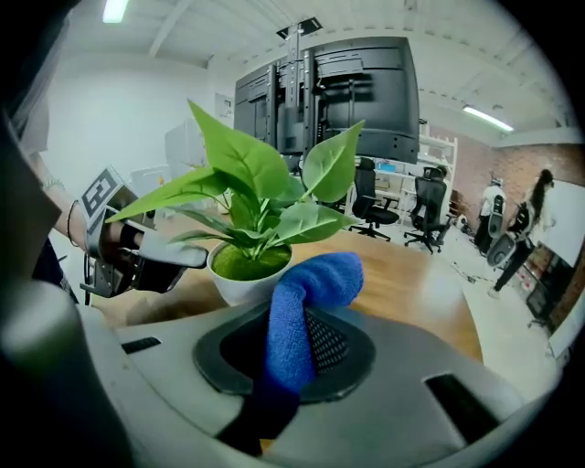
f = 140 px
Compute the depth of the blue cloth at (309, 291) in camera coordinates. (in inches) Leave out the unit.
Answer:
3.9
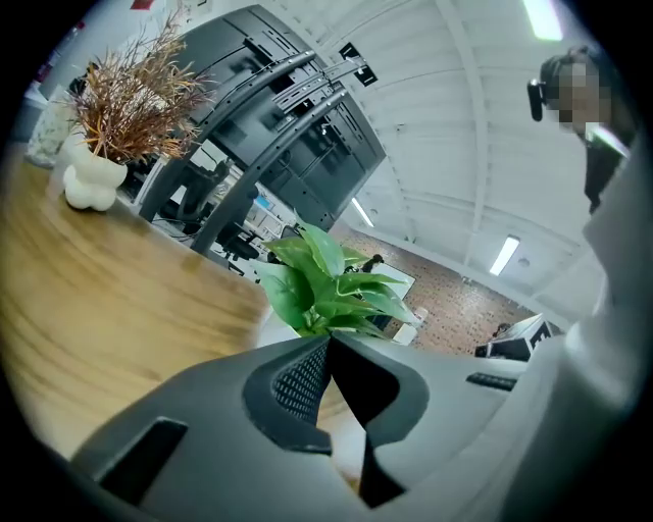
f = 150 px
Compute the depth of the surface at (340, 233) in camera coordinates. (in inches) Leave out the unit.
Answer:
182.5
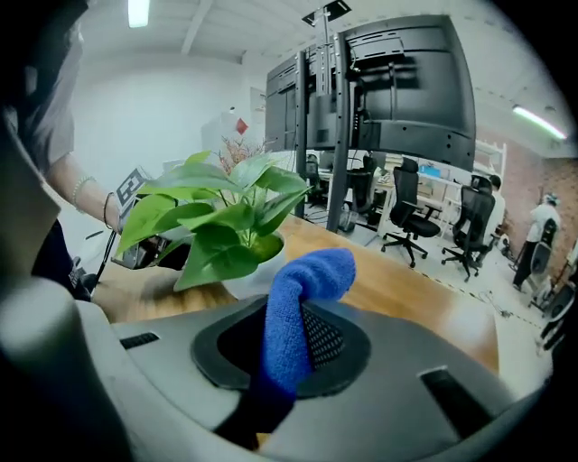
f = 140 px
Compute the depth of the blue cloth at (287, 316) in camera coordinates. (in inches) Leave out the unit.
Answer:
3.2
